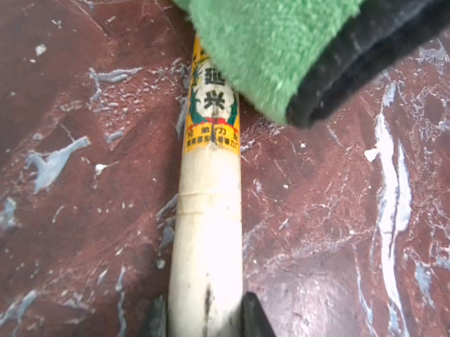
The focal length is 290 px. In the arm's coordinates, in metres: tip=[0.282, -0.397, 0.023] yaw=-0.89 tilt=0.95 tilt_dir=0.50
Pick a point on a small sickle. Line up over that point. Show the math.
Small sickle: at (205, 224)
Going straight down, the gripper lands at: (204, 304)
Offset right in the picture ~ -0.003 m
Offset up in the picture ~ 0.022 m
Picture right, in the arm's axes = (cos(yaw), sin(yaw)) = (cos(-0.89), sin(-0.89)) = (0.629, -0.777)
Picture up, in the arm's axes = (-sin(yaw), cos(yaw)) = (0.777, 0.629)
Move = offset right * picture right + offset up * picture up = -0.003 * (0.629, -0.777) + 0.022 * (0.777, 0.629) = (0.015, 0.016) m
Goal = tip + move = (0.282, -0.397) + (0.015, 0.016) = (0.297, -0.381) m
Length of the move = sqrt(0.015**2 + 0.016**2) = 0.022 m
Lined up already (within 0.02 m)? 0.022 >= 0.02, so no
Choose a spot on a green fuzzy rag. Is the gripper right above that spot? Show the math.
Green fuzzy rag: at (305, 20)
Going straight down, the gripper lands at: (204, 304)
Offset right in the picture ~ 0.018 m
Offset up in the picture ~ 0.072 m
Picture right, in the arm's axes = (cos(yaw), sin(yaw)) = (cos(-0.89), sin(-0.89)) = (0.629, -0.777)
Picture up, in the arm's axes = (-sin(yaw), cos(yaw)) = (0.777, 0.629)
Move = offset right * picture right + offset up * picture up = 0.018 * (0.629, -0.777) + 0.072 * (0.777, 0.629) = (0.067, 0.031) m
Goal = tip + move = (0.282, -0.397) + (0.067, 0.031) = (0.349, -0.366) m
Length of the move = sqrt(0.067**2 + 0.031**2) = 0.074 m
Lined up (within 0.02 m)? 0.074 >= 0.02, so no
